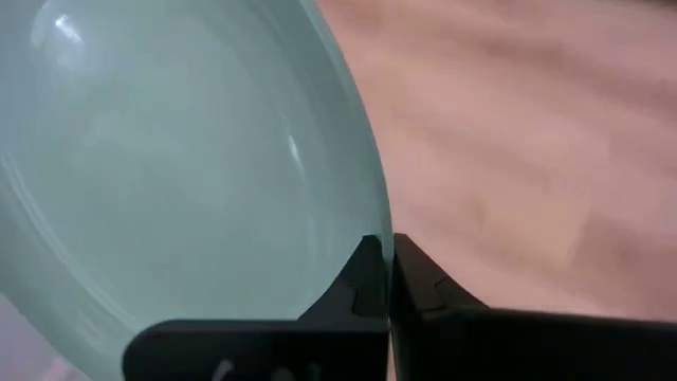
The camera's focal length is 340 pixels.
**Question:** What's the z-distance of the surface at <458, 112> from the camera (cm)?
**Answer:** I'd estimate 29 cm.

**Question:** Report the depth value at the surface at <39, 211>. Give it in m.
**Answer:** Around 0.17 m.

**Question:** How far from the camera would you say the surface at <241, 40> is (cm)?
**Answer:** I'd say 12 cm.

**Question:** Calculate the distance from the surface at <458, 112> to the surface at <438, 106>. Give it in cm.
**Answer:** Around 2 cm.

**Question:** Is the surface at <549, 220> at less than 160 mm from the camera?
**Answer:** No

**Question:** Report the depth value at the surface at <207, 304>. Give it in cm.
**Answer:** That's 16 cm.

